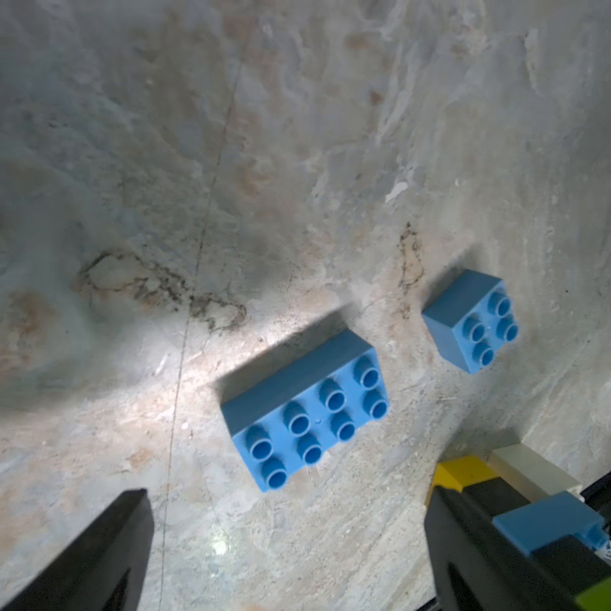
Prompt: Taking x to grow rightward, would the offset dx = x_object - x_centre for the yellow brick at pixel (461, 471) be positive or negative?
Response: positive

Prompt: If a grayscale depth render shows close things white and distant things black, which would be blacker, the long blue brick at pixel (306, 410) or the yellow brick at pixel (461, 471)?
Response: the yellow brick

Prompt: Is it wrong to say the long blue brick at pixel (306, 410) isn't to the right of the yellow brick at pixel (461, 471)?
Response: no

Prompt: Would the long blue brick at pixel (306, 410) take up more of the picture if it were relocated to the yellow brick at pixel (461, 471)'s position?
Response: no

